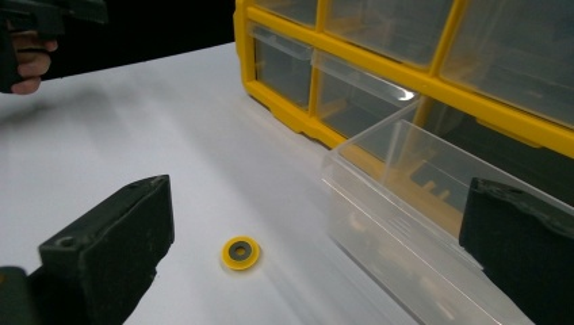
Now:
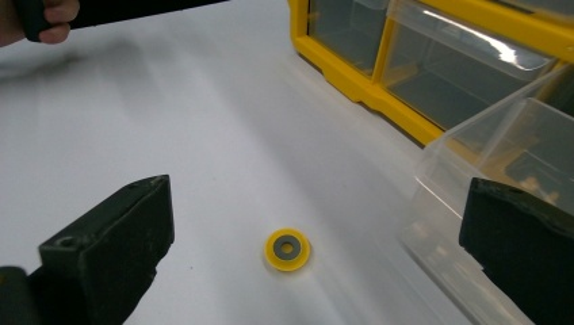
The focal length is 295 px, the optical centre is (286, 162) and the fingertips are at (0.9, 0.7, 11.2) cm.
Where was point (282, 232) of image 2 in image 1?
[236, 239]
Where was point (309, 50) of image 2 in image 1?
[258, 92]
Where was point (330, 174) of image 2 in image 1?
[277, 191]
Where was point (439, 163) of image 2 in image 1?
[340, 168]
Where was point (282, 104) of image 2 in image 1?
[235, 138]
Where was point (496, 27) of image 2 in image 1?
[382, 72]
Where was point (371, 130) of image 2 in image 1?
[311, 155]
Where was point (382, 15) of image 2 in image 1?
[308, 64]
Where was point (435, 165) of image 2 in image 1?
[337, 171]
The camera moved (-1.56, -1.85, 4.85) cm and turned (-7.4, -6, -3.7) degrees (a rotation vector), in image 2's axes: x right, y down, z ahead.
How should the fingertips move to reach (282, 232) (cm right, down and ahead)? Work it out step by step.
Same point in image 1: (236, 239)
Lens distortion: small
Corrected for the turn = (236, 239) rotated by (7.4, 6, 3.7) degrees = (265, 196)
Parallax in y = 196 - 232 = -36 px
Pixels from centre = 196 - 162 = 34 px
Depth = (focal length * move down - pixels from centre * move ahead) / parallax = (295 * (-1.85) - 34 * 4.85) / (-36) = (-545.75 - 164.9) / (-36) = -710.65 / (-36) = 19.7 cm
Right of the camera = (x - centre x) * depth / focal length = (282 - 286) * 19.7 / 295 = -0.3 cm
Down from the camera = (y - centre y) * depth / focal length = (232 - 162) * 19.7 / 295 = 4.7 cm
Offset = (right, down, depth) - fingertips = (-0.3, 4.7, 19.7) - (0.9, 0.7, 11.2) = (-1.2, 4.0, 8.5) cm
Between the fingers? no
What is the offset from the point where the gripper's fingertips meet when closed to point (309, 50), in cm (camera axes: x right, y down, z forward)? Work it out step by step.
Same point in image 1: (258, 92)
Lens distortion: small
Corrected for the turn = (258, 92) rotated by (7.4, 6, 3.7) degrees = (294, 50)
Parallax in x = 294 - 309 = -15 px
Pixels from centre = 294 - 286 = 8 px
Depth = (focal length * move right - pixels from centre * move ahead) / parallax = (295 * (-1.56) - 8 * 4.85) / (-15) = (-460.2 - 38.8) / (-15) = -499 / (-15) = 33.3 cm
Right of the camera = (x - centre x) * depth / focal length = (309 - 286) * 33.3 / 295 = 2.6 cm
Down from the camera = (y - centre y) * depth / focal length = (50 - 162) * 33.3 / 295 = -12.6 cm
Offset = (right, down, depth) - fingertips = (2.6, -12.6, 33.3) - (0.9, 0.7, 11.2) = (1.7, -13.3, 22.1) cm
Between the fingers? no
